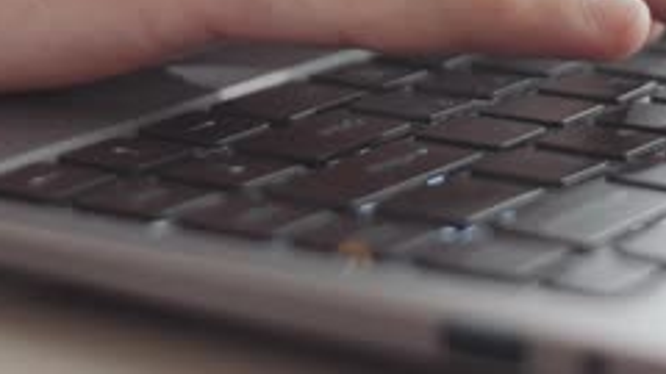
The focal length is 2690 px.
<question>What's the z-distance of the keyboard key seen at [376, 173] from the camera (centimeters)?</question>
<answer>43.6 cm</answer>
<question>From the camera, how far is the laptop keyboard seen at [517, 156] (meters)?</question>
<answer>0.446 m</answer>
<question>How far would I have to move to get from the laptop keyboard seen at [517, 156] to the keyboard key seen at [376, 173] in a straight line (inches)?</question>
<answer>1.0 in</answer>
